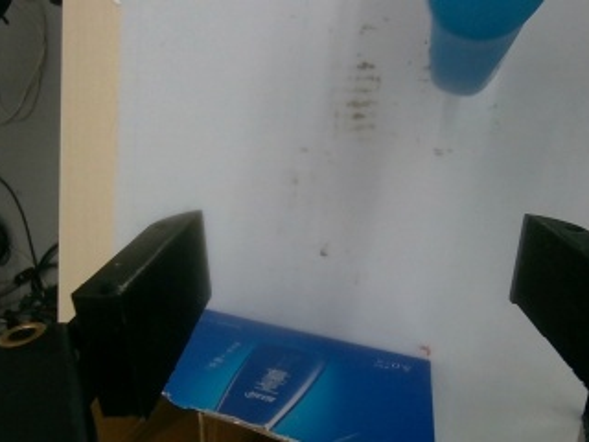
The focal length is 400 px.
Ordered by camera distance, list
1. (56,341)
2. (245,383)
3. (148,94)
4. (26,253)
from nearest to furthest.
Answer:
1. (56,341)
2. (245,383)
3. (148,94)
4. (26,253)

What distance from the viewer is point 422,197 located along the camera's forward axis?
0.361m

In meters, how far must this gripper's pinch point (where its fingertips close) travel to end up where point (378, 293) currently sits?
0.285

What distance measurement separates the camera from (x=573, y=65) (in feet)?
1.032

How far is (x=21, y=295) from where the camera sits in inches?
54.78

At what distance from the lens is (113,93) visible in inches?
18.03

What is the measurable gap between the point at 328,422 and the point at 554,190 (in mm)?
266

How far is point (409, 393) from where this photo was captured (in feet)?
1.028

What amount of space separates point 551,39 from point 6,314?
167.6cm

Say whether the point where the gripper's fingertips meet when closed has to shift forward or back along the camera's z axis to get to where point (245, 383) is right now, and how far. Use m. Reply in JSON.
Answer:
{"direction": "forward", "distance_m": 0.188}

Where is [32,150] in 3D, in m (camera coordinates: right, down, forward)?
(-0.830, -0.225, 1.317)

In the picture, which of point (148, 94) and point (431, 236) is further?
point (148, 94)

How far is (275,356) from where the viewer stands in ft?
1.146

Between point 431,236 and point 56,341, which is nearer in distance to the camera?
point 56,341

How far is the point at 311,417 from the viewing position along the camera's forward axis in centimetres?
26.9

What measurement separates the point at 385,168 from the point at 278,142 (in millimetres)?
107

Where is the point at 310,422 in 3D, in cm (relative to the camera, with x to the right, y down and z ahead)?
(1.1, 13.3, 26.3)

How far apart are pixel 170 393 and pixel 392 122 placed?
0.934 feet

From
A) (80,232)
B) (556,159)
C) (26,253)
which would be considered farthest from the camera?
(26,253)

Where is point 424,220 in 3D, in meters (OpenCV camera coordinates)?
(0.120, -0.001, 0.363)

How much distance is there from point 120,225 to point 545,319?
45.1cm

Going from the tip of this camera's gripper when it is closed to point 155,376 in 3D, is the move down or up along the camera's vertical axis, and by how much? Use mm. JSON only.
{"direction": "down", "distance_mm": 23}

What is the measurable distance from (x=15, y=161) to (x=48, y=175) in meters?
0.135

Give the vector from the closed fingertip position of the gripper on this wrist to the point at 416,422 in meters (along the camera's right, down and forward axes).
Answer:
(0.069, 0.134, 0.162)

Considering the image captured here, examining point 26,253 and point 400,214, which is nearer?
point 400,214

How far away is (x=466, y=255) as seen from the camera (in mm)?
355

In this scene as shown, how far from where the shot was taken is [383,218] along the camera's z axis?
14.71 inches
